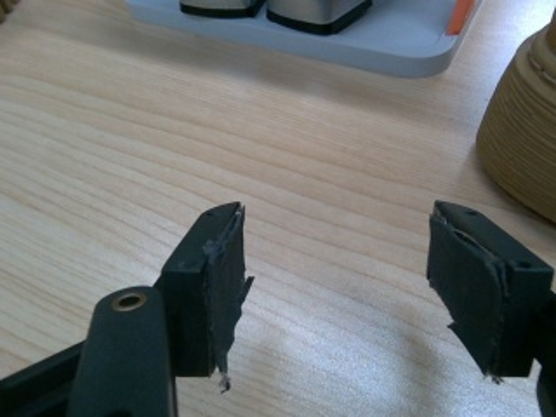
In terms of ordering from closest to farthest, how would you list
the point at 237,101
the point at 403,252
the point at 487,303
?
the point at 487,303
the point at 403,252
the point at 237,101

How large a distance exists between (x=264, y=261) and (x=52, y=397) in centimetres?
8.6

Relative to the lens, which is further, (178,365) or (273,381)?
(273,381)

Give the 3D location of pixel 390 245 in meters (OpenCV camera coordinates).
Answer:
(0.042, 0.014, 0.139)

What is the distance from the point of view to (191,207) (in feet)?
0.535

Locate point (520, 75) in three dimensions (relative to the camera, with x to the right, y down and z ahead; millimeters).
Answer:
(85, -47, 126)

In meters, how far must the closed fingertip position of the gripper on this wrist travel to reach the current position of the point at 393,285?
0.036

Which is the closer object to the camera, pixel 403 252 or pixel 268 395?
pixel 268 395

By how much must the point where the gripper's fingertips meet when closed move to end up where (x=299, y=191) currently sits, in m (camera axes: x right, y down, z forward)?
(-0.007, -0.013, 0.049)

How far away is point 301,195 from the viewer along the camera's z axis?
160mm

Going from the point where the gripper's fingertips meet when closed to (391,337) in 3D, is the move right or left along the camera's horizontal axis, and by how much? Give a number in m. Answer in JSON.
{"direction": "right", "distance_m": 0.019}

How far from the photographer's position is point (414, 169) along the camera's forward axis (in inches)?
6.31

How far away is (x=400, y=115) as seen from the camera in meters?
0.183

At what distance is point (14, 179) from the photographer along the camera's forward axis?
0.617 feet

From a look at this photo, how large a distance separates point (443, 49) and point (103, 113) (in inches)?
7.38

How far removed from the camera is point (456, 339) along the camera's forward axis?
115 mm

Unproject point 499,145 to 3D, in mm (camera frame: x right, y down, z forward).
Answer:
(84, -24, 137)

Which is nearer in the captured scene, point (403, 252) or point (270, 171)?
point (403, 252)

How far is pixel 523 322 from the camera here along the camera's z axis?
2.56 inches

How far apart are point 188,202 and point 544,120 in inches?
5.38

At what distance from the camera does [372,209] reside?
15.0 centimetres

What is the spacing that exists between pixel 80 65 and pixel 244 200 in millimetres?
168

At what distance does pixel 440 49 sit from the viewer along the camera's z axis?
0.195m

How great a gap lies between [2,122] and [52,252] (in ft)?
0.362

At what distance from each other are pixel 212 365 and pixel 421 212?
4.14 inches

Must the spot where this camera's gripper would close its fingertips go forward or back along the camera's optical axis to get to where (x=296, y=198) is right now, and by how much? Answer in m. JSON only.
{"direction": "forward", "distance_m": 0.047}

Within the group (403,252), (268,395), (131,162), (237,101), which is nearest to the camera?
(268,395)
